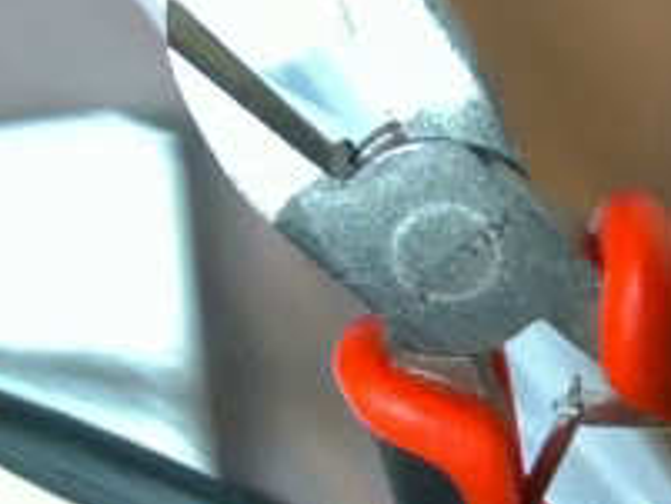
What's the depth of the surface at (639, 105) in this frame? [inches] Around 11.2 inches.
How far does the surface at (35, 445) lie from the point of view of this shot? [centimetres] Around 23.9 centimetres.
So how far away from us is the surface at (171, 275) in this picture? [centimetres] Around 24.2 centimetres.
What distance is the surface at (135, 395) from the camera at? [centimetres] Around 24.1 centimetres.
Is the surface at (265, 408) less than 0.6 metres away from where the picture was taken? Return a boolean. True
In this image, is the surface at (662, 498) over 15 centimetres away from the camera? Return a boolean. True
